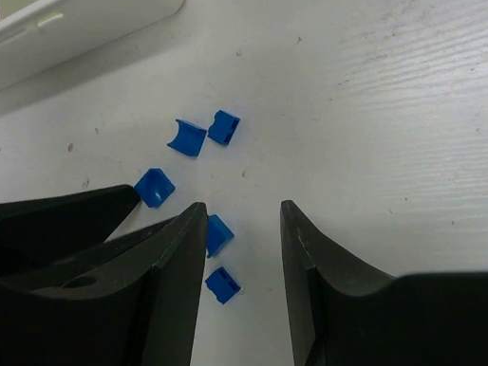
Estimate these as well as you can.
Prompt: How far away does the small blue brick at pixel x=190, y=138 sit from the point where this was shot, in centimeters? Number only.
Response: 20.4

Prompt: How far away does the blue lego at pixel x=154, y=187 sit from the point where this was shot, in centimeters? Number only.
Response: 21.2

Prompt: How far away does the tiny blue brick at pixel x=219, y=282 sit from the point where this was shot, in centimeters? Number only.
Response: 19.5

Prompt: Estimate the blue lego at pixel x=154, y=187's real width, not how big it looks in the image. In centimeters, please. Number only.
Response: 1.9

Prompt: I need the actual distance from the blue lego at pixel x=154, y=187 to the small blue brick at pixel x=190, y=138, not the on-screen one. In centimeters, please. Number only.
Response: 3.5

